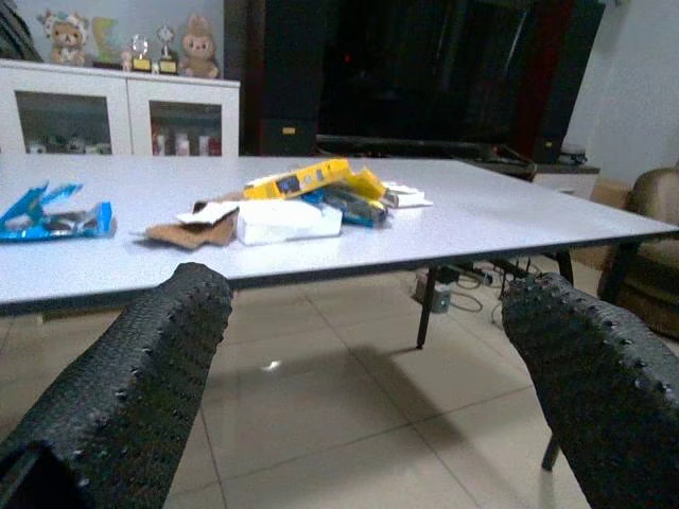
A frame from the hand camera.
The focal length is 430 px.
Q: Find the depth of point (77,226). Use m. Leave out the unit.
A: 0.504
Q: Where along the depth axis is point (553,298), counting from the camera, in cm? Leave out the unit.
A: 8.7
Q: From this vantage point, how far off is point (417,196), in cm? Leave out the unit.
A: 79.3
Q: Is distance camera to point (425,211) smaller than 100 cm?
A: Yes
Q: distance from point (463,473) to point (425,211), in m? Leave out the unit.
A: 0.731
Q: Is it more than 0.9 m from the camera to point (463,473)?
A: Yes
